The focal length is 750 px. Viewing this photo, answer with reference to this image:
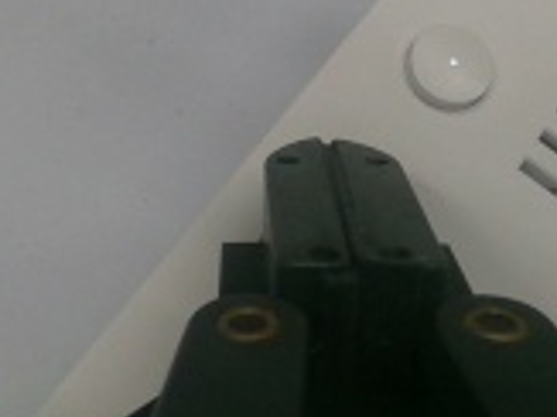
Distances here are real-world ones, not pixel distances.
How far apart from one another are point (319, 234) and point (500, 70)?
0.062m

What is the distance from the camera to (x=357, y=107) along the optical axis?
0.123m

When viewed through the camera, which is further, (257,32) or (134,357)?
(257,32)

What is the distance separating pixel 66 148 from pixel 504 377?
3.94 inches

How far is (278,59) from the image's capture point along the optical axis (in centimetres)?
15.1

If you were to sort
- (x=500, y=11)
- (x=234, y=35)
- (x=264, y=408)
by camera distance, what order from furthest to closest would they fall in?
(x=234, y=35)
(x=500, y=11)
(x=264, y=408)

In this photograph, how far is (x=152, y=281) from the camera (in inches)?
4.28

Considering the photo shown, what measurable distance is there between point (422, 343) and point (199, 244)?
3.4cm

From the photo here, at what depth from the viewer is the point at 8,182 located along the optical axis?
0.138m

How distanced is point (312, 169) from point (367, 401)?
0.096ft

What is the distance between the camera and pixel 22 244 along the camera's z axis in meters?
0.136

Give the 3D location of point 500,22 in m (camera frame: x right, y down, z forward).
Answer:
(0.038, -0.032, 0.128)

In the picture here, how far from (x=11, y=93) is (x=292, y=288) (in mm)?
91

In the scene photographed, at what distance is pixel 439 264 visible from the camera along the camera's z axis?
3.01 inches

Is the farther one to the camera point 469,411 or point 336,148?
point 336,148

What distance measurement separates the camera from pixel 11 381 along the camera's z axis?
0.429 feet

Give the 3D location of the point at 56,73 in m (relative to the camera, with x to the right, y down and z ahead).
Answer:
(-0.044, -0.027, 0.144)

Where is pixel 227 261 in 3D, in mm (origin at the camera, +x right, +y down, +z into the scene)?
(-6, 6, 90)

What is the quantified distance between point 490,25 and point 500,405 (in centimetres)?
8.3

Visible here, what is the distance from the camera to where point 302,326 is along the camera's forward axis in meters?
0.072

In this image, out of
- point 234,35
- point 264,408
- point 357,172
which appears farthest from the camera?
point 234,35

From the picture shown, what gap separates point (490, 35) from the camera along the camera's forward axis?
5.01 inches

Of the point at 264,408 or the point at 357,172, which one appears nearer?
the point at 264,408
